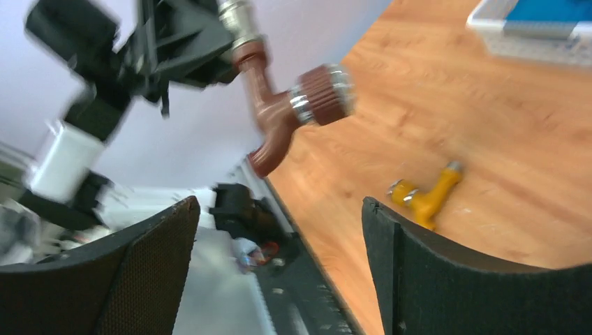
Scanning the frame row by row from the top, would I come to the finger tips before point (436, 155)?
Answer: no
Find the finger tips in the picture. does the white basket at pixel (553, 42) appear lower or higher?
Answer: higher
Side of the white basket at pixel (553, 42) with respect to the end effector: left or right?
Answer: right
